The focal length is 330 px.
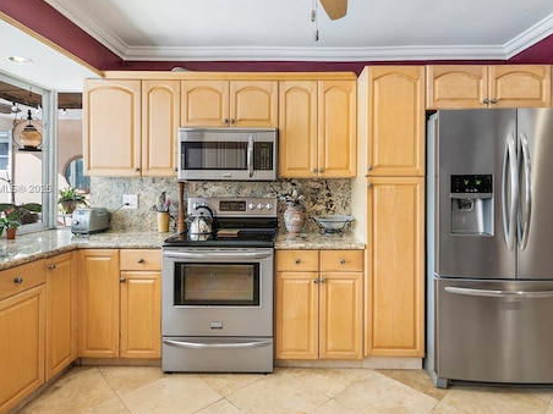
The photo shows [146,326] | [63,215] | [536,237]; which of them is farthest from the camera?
[63,215]

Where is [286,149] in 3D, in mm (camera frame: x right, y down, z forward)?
(88, -480, 2722)

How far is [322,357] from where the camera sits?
247cm

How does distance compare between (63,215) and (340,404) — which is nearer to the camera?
(340,404)

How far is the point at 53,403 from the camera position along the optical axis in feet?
7.01

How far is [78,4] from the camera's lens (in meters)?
2.32

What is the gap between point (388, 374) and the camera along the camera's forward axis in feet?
8.00

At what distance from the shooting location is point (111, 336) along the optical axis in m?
2.49

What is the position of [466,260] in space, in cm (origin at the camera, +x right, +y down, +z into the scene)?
(124, 35, 216)

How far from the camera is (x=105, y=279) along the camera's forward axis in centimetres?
247

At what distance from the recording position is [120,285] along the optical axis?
97.2 inches

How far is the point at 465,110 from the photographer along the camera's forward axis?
2.10 meters

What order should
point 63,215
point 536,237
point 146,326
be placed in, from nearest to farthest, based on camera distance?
point 536,237 < point 146,326 < point 63,215

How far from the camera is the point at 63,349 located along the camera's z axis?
235 cm

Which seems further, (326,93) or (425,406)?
(326,93)

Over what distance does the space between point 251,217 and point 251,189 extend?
0.26m

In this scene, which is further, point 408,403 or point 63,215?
point 63,215

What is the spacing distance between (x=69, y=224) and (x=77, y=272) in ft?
3.37

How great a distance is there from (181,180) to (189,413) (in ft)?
5.26

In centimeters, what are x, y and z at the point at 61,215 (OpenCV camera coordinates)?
(-199, 7, 317)

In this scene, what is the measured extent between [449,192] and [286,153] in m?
1.24

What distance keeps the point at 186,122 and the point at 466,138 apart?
6.84 ft

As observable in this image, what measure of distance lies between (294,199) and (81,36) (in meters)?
2.09
